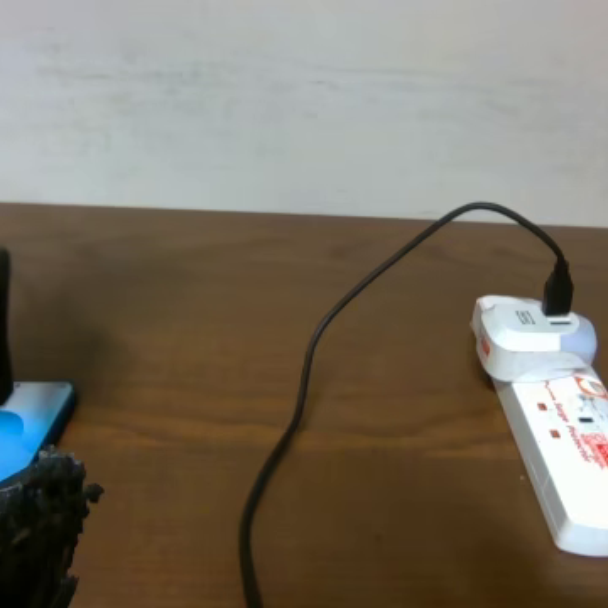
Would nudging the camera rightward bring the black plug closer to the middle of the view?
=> yes
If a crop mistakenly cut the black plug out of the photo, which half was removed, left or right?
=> right
